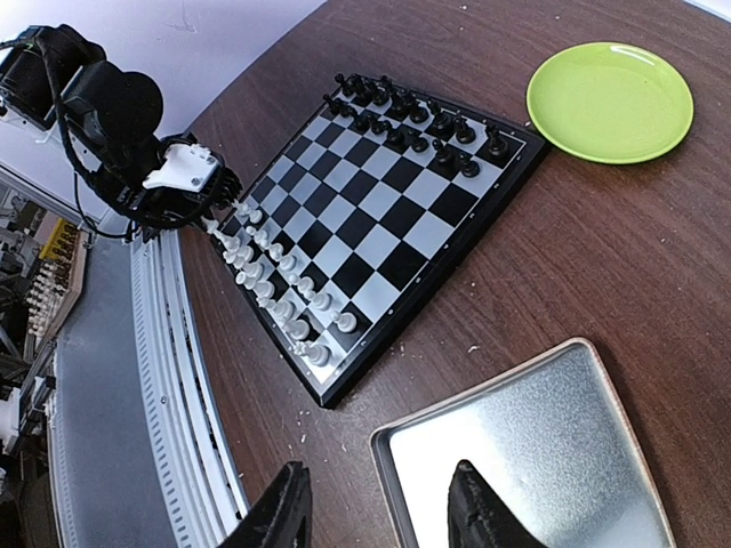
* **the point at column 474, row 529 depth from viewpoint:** 0.066 meters.
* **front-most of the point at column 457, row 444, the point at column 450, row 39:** The point at column 457, row 444.
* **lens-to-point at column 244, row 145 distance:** 0.542 meters.
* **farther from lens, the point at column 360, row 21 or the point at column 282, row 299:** The point at column 360, row 21.
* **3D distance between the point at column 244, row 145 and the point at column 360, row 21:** 0.279 meters.
